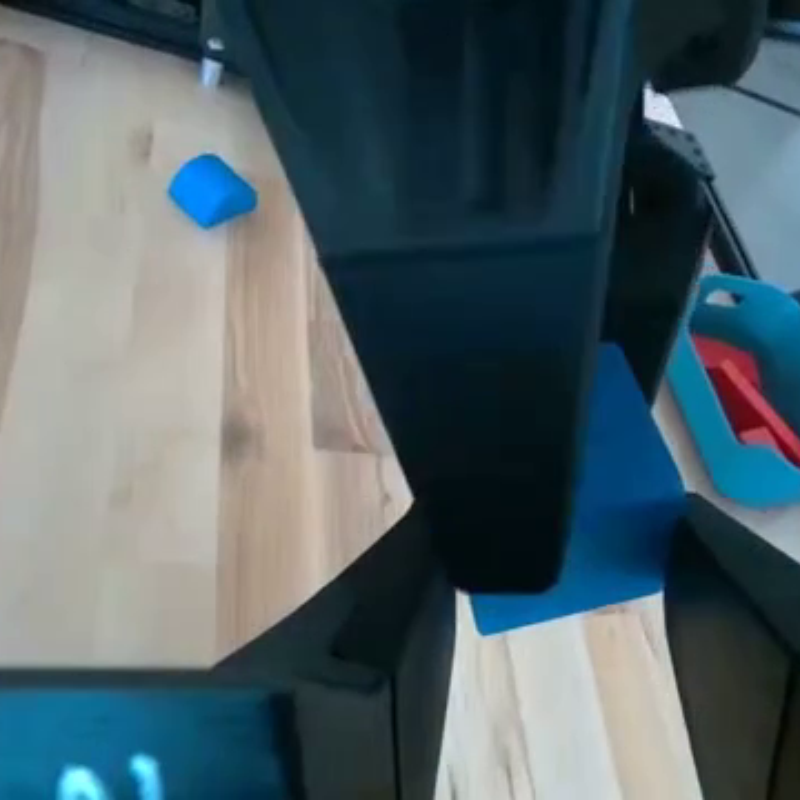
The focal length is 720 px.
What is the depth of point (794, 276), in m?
2.768
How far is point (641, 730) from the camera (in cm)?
34.2
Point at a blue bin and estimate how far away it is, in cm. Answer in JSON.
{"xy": [763, 323], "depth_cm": 55.1}
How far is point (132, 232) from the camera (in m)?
0.382
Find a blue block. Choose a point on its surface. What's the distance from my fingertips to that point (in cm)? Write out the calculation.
Where the fingertips would meet: pixel (539, 526), depth ≈ 10.9 cm
Blue block: pixel (210, 190), depth ≈ 39.4 cm
Ahead = object depth − fingertip depth = 39.4 − 10.9 = 28.5 cm
Right of the fingertips ≈ -15.3 cm
Down from the fingertips ≈ -13.5 cm
Distance = √(ahead² + right² + down²) = √(28.5² + (-15.3)² + (-13.5)²) = 35.1 cm
